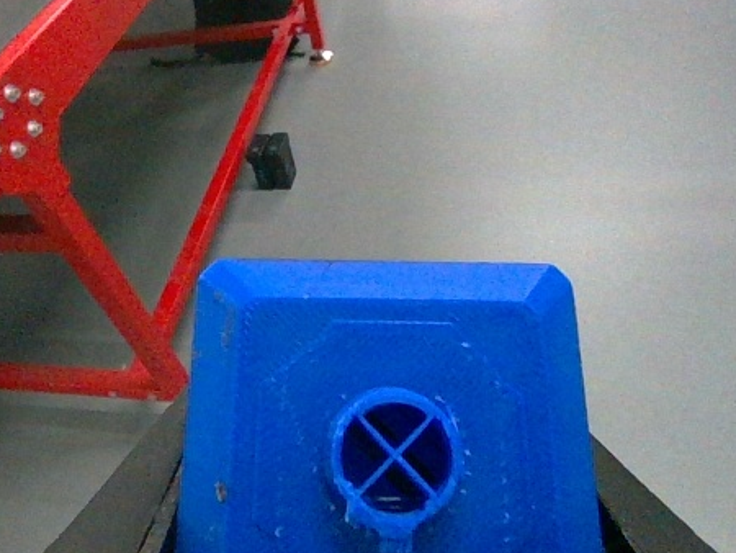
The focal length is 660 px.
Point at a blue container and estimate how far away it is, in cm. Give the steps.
Location: (390, 445)
Edge pixels: (187, 438), (587, 438)
Apparent size = 587 - 187 = 400 px
Actual size ≈ 4.2 cm
Depth = focal length × actual size / apparent size = 660 × 4.2 / 400 = 6.9 cm
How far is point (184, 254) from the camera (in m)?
1.466
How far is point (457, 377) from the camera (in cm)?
6.8
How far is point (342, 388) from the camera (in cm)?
6.8
